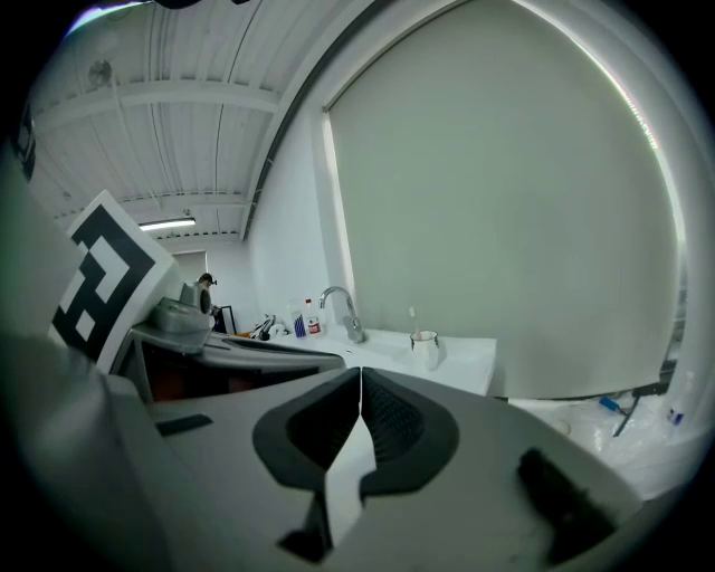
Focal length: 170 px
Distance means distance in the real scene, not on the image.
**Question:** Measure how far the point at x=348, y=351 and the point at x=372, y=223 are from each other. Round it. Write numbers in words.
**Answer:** sixty-five centimetres

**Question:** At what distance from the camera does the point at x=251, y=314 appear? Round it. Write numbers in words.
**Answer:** three hundred seventy-two centimetres

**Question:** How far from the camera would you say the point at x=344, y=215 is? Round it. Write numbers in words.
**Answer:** one hundred four centimetres

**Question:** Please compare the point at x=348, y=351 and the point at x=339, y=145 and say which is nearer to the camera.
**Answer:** the point at x=348, y=351

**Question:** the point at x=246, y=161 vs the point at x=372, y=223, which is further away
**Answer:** the point at x=246, y=161

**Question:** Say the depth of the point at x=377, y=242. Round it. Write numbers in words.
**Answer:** eighty-seven centimetres

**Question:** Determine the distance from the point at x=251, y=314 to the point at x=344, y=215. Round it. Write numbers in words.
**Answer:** three hundred ninety centimetres

